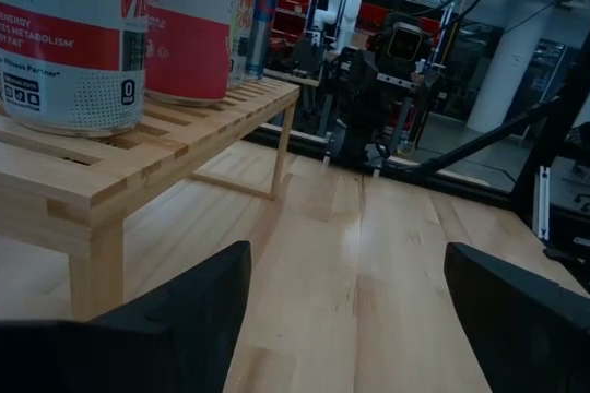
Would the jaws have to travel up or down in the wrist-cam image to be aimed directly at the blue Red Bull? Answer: up
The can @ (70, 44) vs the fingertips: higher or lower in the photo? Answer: higher
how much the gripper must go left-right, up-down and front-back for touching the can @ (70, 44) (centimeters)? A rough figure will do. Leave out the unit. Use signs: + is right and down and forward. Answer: [-11, -7, 5]
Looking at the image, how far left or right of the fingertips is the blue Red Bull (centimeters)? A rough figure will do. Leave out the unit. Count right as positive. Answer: -8
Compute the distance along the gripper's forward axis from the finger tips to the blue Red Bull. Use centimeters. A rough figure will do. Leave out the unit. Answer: 34
